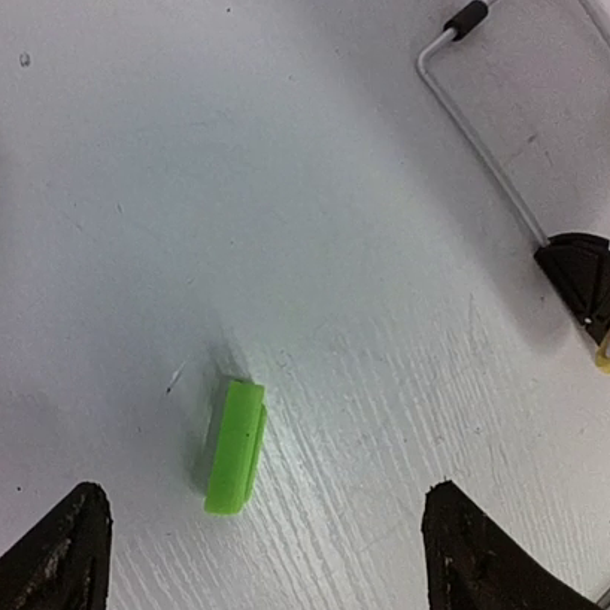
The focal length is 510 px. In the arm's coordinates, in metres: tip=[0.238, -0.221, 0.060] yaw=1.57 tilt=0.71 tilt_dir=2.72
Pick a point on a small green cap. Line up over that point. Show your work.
Small green cap: pixel (234, 445)
Spot straight below the gripper: (215, 456)
Offset right in the picture ~ 0.006 m
Offset up in the picture ~ 0.004 m
Picture right, in the arm's axes = (cos(yaw), sin(yaw)) = (cos(1.57), sin(1.57)) = (0.001, 1.000)
Picture up, in the arm's axes = (-sin(yaw), cos(yaw)) = (-1.000, 0.001)
Move = offset right * picture right + offset up * picture up = 0.006 * (0.001, 1.000) + 0.004 * (-1.000, 0.001) = (-0.004, 0.006) m
Goal = tip + move = (0.238, -0.221) + (-0.004, 0.006) = (0.234, -0.215) m
Length of the move = sqrt((-0.004)**2 + 0.006**2) = 0.007 m
Lined up to begin with (within 0.02 m)? 0.007 < 0.02, so yes
